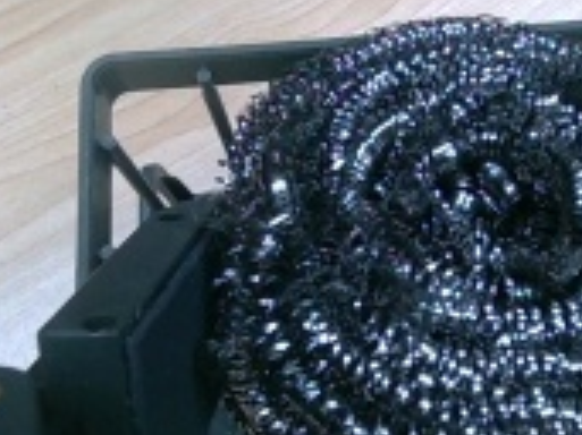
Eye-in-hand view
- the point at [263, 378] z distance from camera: 3 in
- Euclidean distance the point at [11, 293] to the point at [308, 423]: 7 in
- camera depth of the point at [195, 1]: 10 in
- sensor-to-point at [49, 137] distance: 10 in
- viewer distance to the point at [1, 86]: 10 in
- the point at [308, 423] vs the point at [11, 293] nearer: the point at [308, 423]
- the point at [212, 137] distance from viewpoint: 10 in
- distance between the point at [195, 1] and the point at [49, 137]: 3 in
